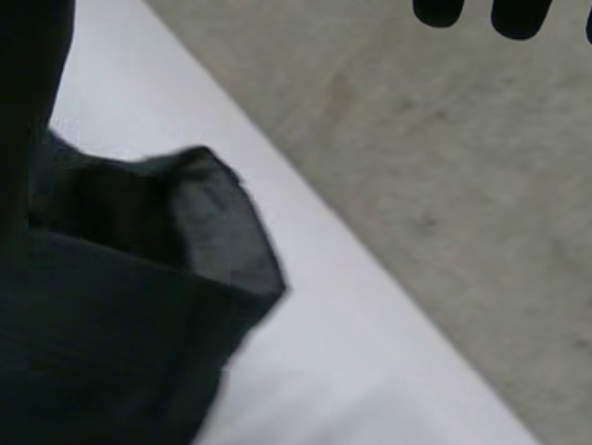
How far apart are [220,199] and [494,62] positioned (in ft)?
1.430

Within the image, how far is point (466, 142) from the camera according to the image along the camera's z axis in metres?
0.669

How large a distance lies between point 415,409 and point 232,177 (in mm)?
288

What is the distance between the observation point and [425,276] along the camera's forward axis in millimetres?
699

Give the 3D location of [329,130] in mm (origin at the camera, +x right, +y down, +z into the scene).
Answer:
(40, -110, 745)

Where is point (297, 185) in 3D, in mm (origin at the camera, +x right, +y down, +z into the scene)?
(3, -43, 730)

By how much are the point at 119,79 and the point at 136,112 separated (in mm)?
55

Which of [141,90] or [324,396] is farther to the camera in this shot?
[141,90]

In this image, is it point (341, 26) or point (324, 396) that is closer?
point (324, 396)

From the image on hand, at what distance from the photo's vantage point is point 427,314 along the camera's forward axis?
2.296 feet

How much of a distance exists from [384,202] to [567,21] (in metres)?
0.268

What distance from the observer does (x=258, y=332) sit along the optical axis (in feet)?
1.449

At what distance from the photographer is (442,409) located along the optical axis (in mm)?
550

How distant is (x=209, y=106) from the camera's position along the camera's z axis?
723 mm

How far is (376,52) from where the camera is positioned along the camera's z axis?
2.333ft

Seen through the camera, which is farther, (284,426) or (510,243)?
(510,243)

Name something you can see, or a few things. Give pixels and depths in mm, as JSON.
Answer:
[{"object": "garment", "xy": [166, 221], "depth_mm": 326}]

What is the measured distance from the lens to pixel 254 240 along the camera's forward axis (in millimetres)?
309
